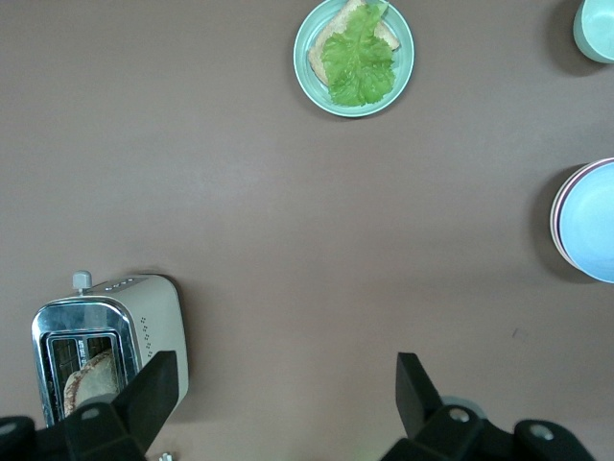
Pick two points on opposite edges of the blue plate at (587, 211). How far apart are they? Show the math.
True size ≈ 16.0 cm
Opposite edges: (586, 174), (586, 273)
Size in pixels = 273 − 174 = 99 px
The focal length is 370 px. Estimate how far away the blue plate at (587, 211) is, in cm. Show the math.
Depth = focal length × true size / size in pixels = 370 × 16.0 / 99 = 59.8 cm
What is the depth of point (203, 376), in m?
0.693
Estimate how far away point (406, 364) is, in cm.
13.8
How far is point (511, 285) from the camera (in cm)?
64.6
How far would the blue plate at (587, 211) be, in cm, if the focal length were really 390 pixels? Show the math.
Depth = focal length × true size / size in pixels = 390 × 16.0 / 99 = 63.0 cm
